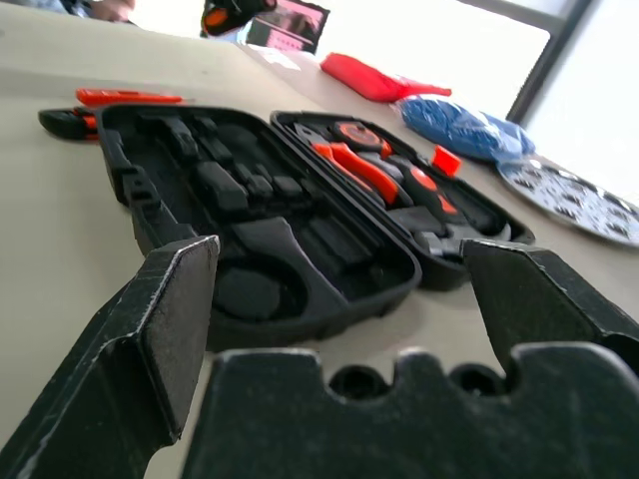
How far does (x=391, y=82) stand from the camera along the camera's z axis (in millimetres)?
651

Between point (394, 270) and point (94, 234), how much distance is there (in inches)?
6.95

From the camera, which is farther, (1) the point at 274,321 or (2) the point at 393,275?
(2) the point at 393,275

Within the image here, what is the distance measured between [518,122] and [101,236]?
0.79 metres

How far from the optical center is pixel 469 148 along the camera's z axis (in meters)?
0.52

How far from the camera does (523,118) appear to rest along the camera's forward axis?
2.495 ft

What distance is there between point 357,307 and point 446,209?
156 mm

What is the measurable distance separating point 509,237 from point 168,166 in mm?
271

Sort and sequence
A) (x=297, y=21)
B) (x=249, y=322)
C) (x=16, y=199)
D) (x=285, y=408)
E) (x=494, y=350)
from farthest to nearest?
(x=297, y=21) > (x=16, y=199) > (x=249, y=322) > (x=494, y=350) > (x=285, y=408)

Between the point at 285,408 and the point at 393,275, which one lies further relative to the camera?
the point at 393,275

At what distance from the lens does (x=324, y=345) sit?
0.20 meters

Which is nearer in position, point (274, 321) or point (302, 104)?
point (274, 321)

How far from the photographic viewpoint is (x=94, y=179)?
0.26 m

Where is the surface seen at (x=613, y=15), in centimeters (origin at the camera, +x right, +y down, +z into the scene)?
(50.0, -37.2, 65.6)

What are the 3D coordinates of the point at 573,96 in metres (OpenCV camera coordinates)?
(0.464, -0.253, 0.701)

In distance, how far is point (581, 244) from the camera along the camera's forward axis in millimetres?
399

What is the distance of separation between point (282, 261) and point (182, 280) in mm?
142

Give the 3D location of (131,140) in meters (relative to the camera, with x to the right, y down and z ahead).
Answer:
(-0.140, -0.074, 0.298)

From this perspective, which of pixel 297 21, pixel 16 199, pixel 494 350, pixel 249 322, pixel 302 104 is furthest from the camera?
pixel 297 21

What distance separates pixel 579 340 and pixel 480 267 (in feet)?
0.11

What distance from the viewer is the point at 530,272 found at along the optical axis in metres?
0.07

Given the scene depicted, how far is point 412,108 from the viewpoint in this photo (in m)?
0.57

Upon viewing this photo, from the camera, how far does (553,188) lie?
50.1 cm
